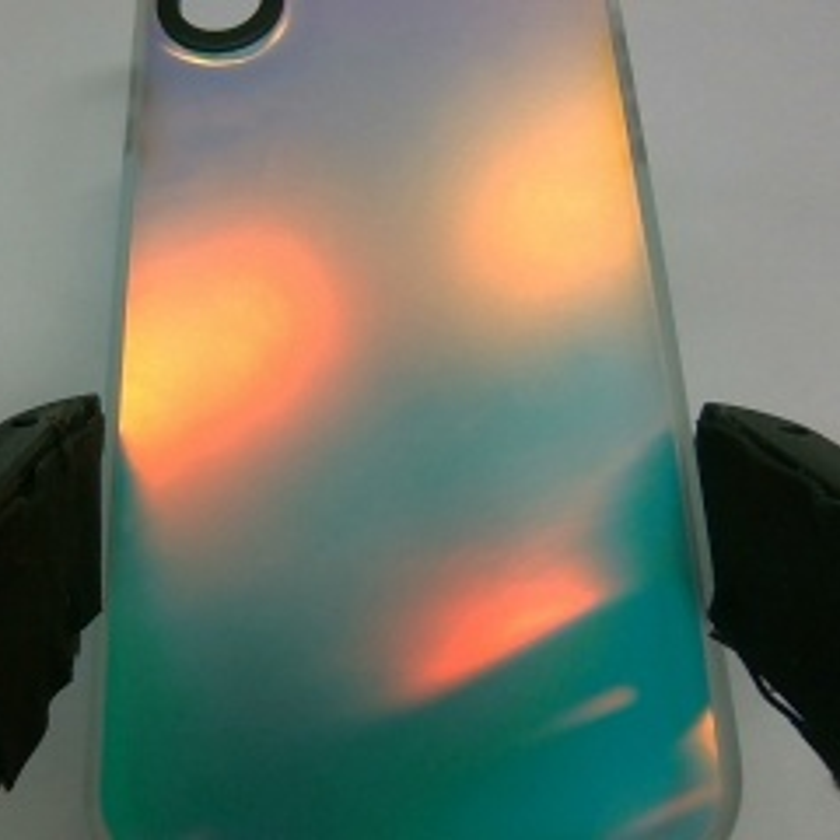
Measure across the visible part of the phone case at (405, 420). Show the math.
True size ≈ 6.3 cm
Opposite edges: (120, 420), (684, 420)
Size in the image = 684 - 120 = 564 px
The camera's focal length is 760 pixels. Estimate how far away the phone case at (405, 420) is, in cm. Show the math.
Distance from the camera = focal length × true size / size in the image = 760 × 6.3 / 564 = 8.5 cm
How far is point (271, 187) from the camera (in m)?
0.091
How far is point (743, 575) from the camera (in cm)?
7.8
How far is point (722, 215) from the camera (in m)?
0.153
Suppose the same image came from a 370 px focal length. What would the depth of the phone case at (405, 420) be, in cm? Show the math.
Distance from the camera = focal length × true size / size in the image = 370 × 6.3 / 564 = 4.1 cm
